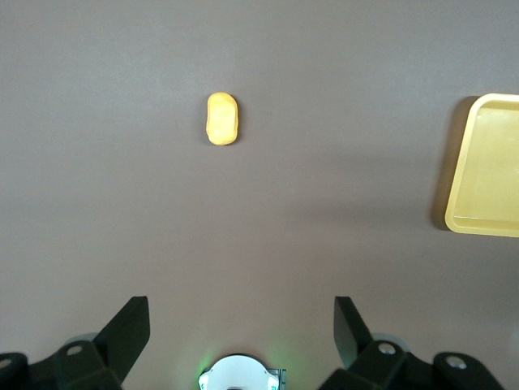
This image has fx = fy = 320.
<question>What left-right shift would put the TCP in line with the potato at [222, 118]? Give it in centimetres. Leave out the unit. Count right as positive.</question>
<answer>-5.8</answer>
<question>Quick one: depth of the potato at [222, 118]? Give it in centimetres. Leave out the unit.</question>
<answer>54.2</answer>
<question>Vertical offset of the potato at [222, 118] w.r.t. gripper axis, tool frame. Give it in centimetres. Leave out the unit. Count up as positive.</question>
<answer>16.6</answer>
